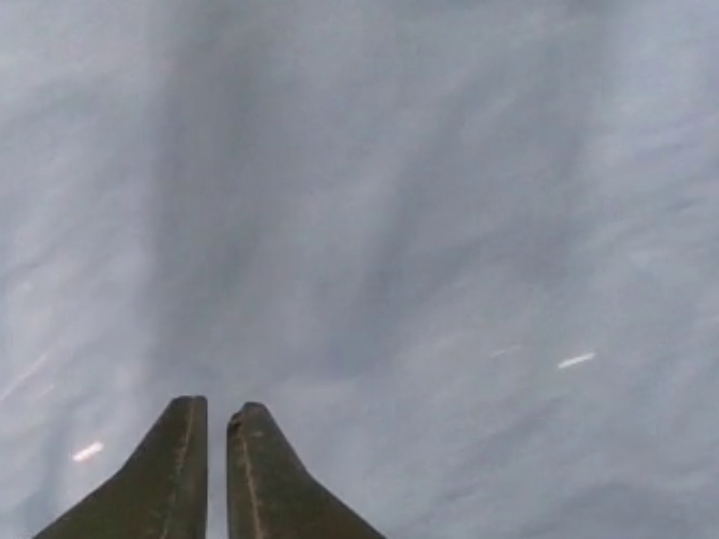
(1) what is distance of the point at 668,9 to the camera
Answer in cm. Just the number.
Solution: 16.5
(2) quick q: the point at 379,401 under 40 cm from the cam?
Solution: Yes.
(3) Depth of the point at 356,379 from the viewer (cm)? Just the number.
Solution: 18.5
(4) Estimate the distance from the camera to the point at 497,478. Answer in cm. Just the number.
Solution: 19.0
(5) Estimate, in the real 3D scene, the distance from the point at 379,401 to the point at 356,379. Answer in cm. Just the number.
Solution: 0.6
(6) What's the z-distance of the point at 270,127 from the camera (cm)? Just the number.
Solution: 17.1
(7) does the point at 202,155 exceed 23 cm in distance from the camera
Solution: No.
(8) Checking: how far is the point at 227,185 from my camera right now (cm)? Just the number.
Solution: 17.4
